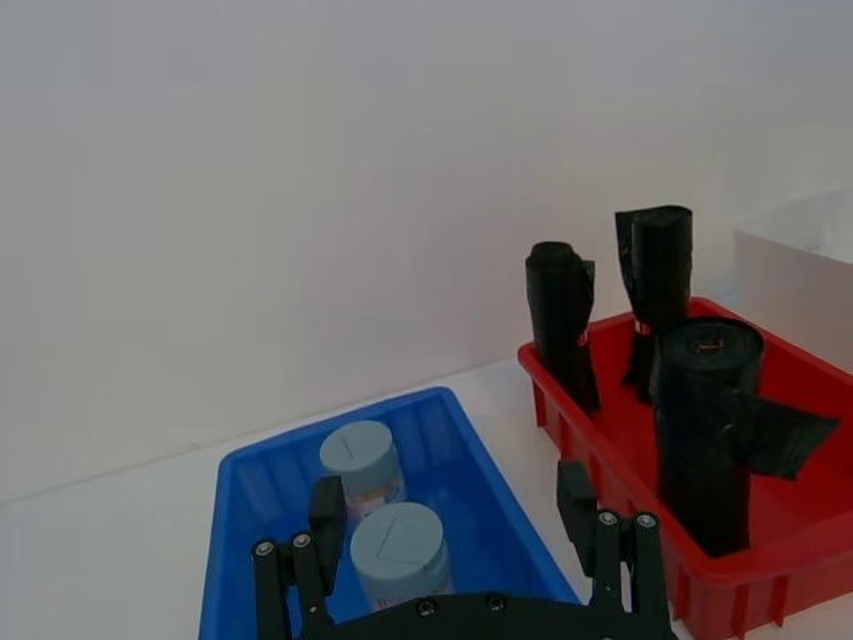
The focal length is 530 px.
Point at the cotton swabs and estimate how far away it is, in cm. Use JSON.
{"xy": [397, 550], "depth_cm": 26.5}
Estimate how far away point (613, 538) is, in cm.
15.2
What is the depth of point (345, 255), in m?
0.47
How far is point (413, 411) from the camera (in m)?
0.40
